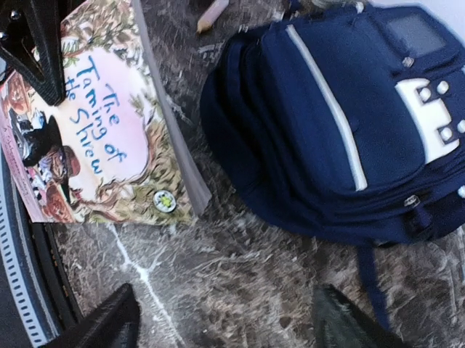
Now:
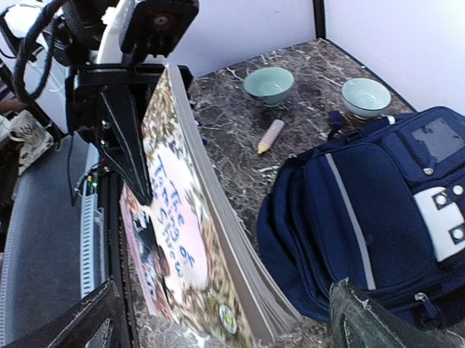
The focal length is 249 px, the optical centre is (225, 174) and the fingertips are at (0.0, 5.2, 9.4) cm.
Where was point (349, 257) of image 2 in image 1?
[331, 145]
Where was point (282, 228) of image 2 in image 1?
[238, 108]
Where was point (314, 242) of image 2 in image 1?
[281, 125]
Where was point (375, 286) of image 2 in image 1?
[365, 183]
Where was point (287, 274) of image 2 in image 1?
[247, 169]
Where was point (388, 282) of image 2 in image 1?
[379, 179]
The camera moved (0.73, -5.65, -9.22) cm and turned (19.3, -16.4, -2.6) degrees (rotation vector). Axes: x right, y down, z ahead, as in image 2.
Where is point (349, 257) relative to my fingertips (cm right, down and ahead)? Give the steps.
In image 1: (331, 145)
Lens distortion: too large to triangulate
Depth by eye ≈ 28.3 cm
Right of the camera ≈ 15.9 cm
Down from the camera ≈ 10.8 cm
From the fingertips = (right, down, depth) - fingertips = (15.9, 10.8, 28.3) - (0.0, 5.2, 9.4) = (15.9, 5.6, 18.9) cm
Is that point where the fingertips would close? no
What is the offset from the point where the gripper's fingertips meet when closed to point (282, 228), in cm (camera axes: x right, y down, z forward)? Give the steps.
In image 1: (238, 108)
Lens distortion: too large to triangulate
Depth by eye ≈ 33.4 cm
Right of the camera ≈ 7.9 cm
Down from the camera ≈ 7.6 cm
From the fingertips = (right, down, depth) - fingertips = (7.9, 7.6, 33.4) - (0.0, 5.2, 9.4) = (7.9, 2.4, 24.0) cm
Is that point where the fingertips would close? no
